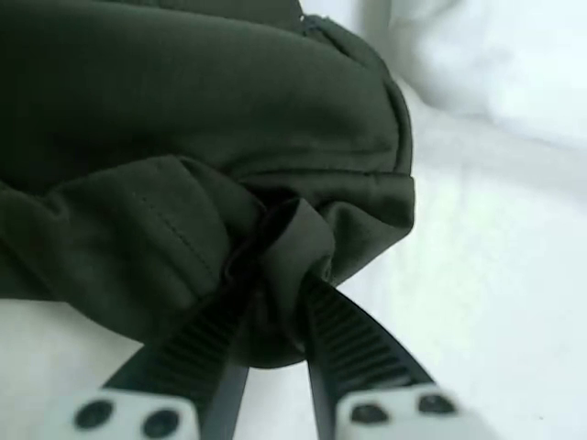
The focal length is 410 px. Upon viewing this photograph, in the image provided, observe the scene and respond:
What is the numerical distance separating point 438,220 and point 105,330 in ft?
0.35

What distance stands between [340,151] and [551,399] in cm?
11.1

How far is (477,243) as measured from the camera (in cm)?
13.5

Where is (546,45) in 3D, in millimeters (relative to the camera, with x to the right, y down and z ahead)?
(63, -45, 107)

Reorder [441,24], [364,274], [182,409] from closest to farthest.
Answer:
1. [182,409]
2. [441,24]
3. [364,274]

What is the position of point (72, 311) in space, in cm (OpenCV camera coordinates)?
(-6.6, 2.6, 11.9)

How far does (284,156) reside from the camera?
0.394 ft

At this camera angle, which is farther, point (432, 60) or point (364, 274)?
point (364, 274)

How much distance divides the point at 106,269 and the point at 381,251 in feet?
0.26

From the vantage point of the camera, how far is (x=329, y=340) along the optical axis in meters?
0.10

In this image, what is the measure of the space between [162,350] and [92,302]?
0.04 metres

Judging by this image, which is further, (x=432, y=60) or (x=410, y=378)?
(x=432, y=60)

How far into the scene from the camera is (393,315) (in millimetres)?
132

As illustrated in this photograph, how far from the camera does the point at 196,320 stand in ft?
0.34

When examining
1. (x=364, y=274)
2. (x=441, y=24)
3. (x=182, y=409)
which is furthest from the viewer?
(x=364, y=274)

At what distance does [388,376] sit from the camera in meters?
0.09

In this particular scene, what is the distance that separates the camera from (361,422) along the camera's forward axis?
73 millimetres

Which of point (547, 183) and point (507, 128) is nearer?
point (507, 128)

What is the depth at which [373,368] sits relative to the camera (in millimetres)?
88

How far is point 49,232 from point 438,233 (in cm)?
11.2

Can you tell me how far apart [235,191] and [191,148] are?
17mm

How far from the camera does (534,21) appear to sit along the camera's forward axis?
0.11 m

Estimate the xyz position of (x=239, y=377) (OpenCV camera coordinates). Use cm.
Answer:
(-1.6, 3.9, 10.3)
